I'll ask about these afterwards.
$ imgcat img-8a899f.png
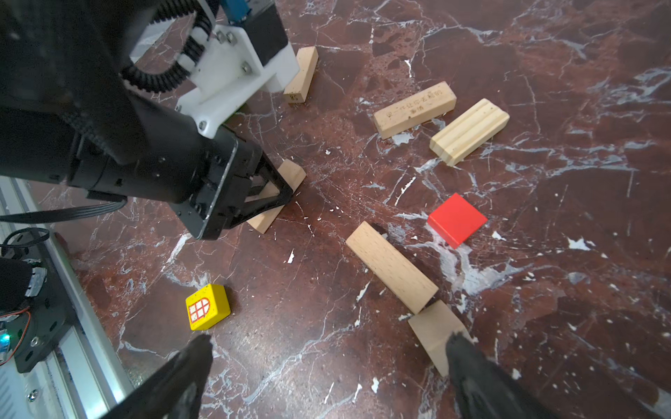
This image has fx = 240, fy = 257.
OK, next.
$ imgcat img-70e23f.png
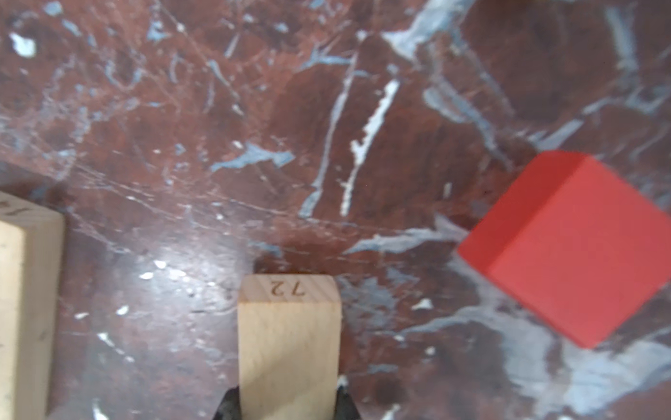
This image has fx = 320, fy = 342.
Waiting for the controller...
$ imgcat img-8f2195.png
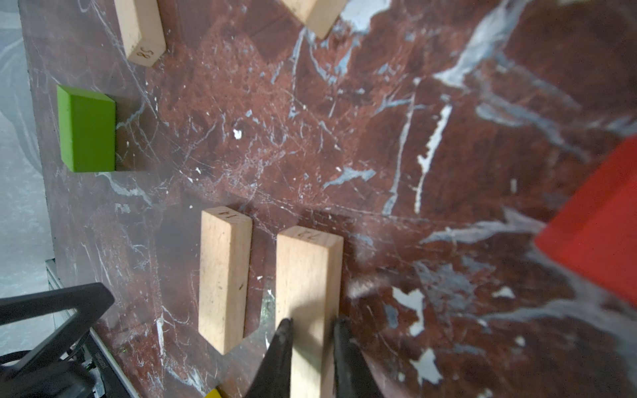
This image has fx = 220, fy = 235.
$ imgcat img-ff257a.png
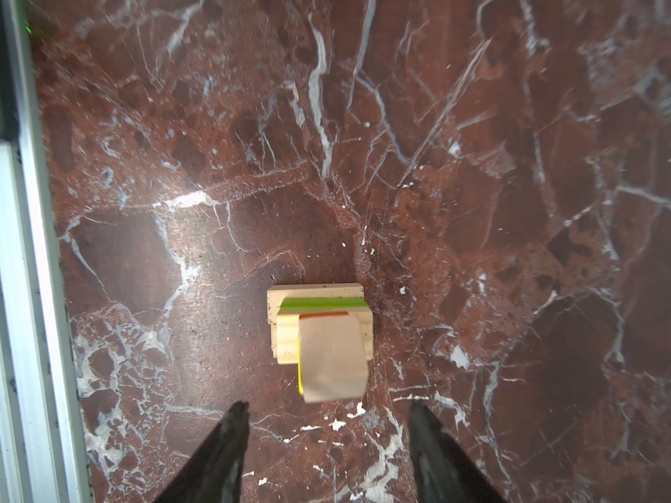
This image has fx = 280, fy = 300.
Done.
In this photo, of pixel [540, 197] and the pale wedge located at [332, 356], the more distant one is pixel [540, 197].
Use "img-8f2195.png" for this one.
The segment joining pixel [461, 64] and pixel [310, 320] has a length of 3.8 in.
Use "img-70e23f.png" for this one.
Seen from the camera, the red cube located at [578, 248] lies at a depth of 3.0 in.
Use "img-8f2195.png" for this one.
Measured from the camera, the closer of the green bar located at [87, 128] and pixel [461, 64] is pixel [461, 64].
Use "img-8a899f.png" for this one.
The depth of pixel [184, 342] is 9.0 in.
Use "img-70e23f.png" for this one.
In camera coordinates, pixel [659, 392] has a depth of 4.1 in.
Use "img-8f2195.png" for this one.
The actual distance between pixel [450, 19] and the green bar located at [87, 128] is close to 10.1 in.
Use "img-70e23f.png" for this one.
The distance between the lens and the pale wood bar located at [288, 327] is 3.0 in.
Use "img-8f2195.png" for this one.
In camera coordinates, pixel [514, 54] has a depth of 2.4 in.
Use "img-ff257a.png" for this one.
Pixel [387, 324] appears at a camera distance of 10.0 in.
